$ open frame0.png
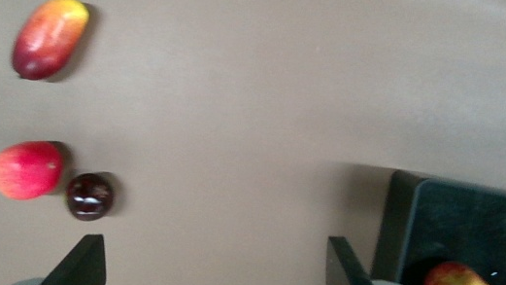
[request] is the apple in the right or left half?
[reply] right
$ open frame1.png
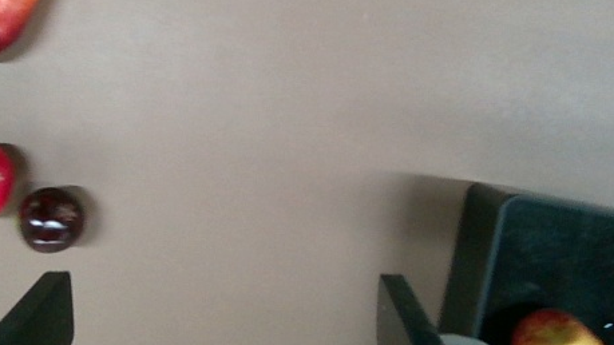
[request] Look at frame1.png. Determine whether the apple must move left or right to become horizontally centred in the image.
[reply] left
